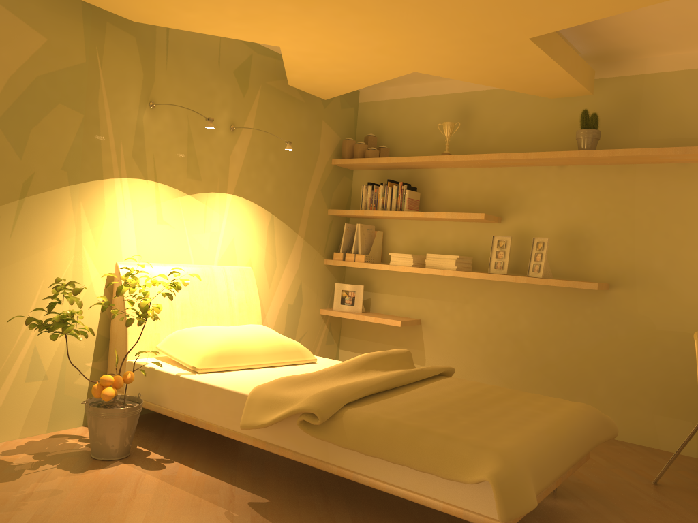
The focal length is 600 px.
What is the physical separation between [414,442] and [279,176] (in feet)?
8.67

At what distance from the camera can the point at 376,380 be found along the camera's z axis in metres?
2.65

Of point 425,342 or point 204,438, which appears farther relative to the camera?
point 425,342

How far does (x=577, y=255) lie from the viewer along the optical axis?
3.98 meters

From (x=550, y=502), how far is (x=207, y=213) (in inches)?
99.6

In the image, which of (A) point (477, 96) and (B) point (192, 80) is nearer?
(B) point (192, 80)

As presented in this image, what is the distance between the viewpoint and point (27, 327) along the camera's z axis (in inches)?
117

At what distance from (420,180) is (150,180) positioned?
2089 millimetres

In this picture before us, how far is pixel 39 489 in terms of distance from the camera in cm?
241

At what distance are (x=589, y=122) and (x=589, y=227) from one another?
0.67m

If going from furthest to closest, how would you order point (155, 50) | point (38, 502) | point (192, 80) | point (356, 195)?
point (356, 195) > point (192, 80) > point (155, 50) > point (38, 502)

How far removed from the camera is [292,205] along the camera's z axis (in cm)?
448

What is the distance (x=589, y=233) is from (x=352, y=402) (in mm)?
2250

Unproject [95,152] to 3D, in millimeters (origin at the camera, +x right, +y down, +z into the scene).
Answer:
(-1338, -576, 3185)

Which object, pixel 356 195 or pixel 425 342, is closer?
pixel 425 342

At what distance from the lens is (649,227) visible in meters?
3.73

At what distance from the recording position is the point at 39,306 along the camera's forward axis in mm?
3006

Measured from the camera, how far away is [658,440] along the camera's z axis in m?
3.66

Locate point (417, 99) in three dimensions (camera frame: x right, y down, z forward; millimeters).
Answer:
(535, -1271, 4725)

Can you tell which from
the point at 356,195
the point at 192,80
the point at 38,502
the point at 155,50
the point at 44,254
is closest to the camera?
the point at 38,502

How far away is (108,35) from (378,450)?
2.54 metres

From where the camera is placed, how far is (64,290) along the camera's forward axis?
258cm

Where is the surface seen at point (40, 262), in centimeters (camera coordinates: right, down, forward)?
(-153, 1, 299)
